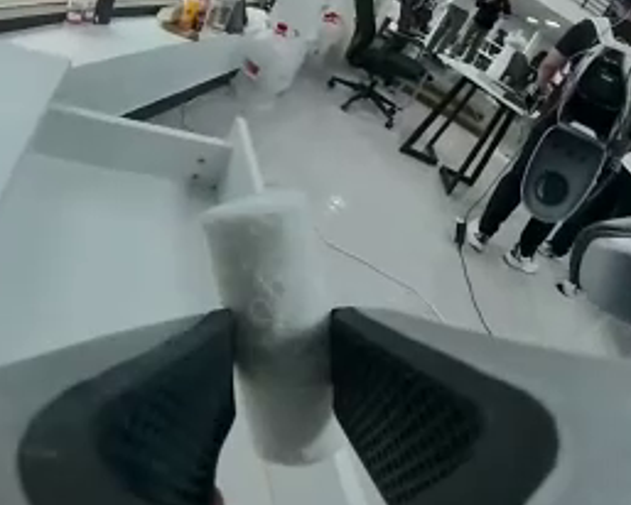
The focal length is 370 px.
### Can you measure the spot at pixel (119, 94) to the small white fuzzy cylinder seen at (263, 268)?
around 147.1 cm

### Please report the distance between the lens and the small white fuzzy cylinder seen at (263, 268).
around 10.2 cm

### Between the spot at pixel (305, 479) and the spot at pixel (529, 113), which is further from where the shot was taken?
the spot at pixel (529, 113)

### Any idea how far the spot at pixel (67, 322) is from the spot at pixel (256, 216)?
around 33.1 cm

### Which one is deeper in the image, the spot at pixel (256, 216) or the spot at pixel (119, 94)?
the spot at pixel (119, 94)

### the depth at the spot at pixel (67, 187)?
around 41.0 cm

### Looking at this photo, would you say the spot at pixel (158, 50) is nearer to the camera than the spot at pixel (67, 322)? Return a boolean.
false

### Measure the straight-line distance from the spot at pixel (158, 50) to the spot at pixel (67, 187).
around 115.4 cm

